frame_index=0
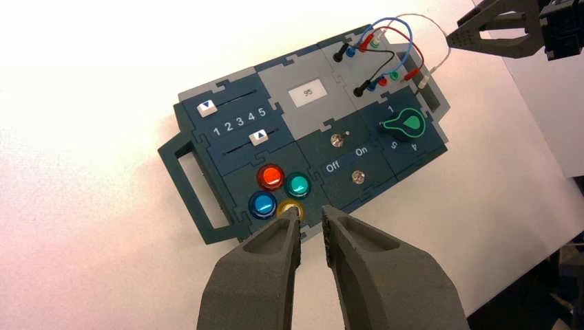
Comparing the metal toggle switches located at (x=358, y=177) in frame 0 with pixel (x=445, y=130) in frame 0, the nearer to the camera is the metal toggle switches located at (x=358, y=177) in frame 0.
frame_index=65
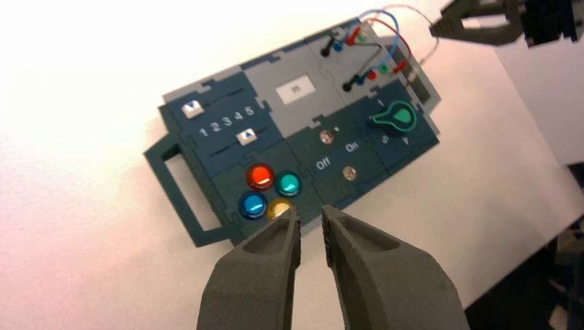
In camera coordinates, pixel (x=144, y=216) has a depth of 38 cm.
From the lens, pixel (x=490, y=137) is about 56 cm away.
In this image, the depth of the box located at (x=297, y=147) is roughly 37 cm.
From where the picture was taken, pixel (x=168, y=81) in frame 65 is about 42 cm away.
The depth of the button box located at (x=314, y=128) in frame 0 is 38 cm.
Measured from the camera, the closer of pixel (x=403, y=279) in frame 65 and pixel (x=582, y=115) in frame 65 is pixel (x=403, y=279) in frame 65.
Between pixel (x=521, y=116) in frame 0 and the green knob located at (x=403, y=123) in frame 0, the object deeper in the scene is pixel (x=521, y=116) in frame 0.
